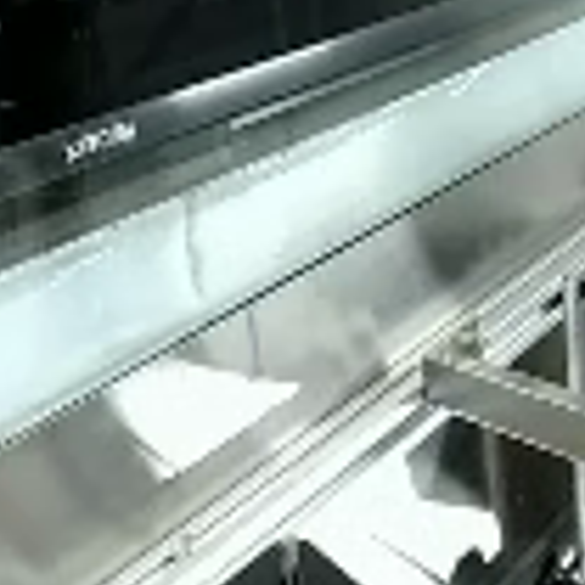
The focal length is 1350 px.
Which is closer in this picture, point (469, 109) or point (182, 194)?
point (182, 194)

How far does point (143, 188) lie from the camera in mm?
387

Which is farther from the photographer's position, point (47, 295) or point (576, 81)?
point (576, 81)

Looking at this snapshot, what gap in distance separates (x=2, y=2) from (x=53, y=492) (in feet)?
0.416

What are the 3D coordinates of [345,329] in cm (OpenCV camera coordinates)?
(1.9, 1.3, 47.5)

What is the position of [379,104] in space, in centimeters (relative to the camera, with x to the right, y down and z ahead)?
(3.1, -6.7, 48.6)

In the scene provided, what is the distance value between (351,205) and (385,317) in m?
0.052

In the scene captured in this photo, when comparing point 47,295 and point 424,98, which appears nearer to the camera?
point 47,295

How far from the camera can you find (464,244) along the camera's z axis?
1.786 feet

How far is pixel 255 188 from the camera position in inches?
16.48

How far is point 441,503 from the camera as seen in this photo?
0.525 m

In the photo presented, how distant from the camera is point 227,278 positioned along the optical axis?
40.5 cm

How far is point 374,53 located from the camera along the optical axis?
19.26 inches

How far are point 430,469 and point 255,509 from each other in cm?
11.8

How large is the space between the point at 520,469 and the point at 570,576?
0.065m

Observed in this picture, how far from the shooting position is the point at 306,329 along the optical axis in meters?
0.453

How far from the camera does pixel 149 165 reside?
0.391m

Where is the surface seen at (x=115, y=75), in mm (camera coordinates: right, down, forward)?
(-49, -60, 377)

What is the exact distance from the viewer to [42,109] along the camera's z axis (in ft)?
1.164

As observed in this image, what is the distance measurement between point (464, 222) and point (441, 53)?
6.6cm

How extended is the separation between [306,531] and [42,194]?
0.141 metres
